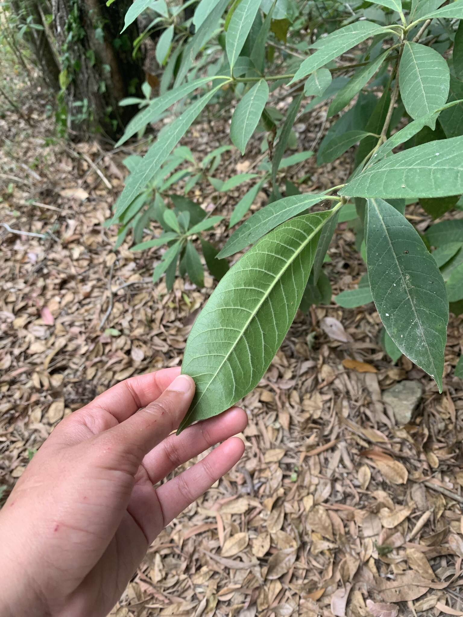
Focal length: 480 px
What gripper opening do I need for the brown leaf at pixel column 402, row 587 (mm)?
Approx. 33 millimeters
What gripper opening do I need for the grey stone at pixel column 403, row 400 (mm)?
Approx. 66 millimeters
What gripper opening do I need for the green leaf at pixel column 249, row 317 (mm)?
Approx. 60 millimeters
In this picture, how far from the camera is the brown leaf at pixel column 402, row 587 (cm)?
Approx. 59.0 centimeters
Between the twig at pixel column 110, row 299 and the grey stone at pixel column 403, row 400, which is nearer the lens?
The grey stone
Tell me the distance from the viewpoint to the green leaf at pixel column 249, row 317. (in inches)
Approx. 14.0 inches
